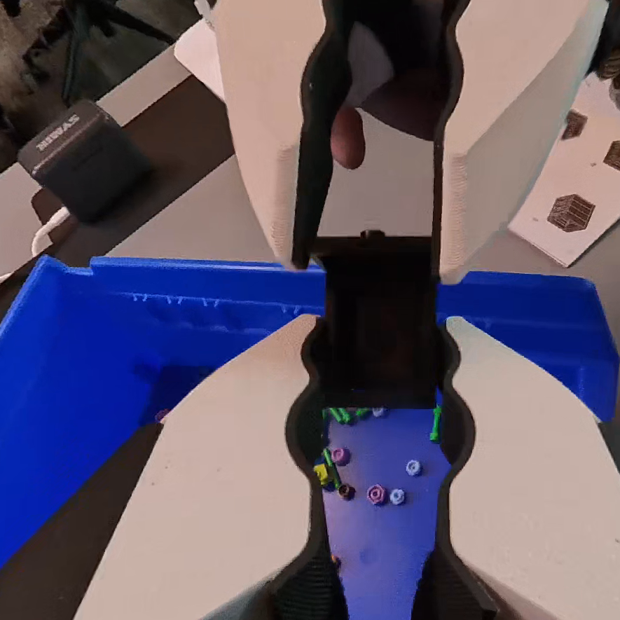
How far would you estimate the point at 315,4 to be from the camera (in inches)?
4.48

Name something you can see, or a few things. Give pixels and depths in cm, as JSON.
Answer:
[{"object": "black lego box", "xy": [378, 328], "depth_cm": 12.0}, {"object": "blue bin", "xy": [25, 429], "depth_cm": 31.7}]

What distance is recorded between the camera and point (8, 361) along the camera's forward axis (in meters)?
0.31

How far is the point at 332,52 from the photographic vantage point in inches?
4.48

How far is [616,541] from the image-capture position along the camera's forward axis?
6.5 centimetres

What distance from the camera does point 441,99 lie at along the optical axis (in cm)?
16.7

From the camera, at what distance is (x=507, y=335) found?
0.773 ft
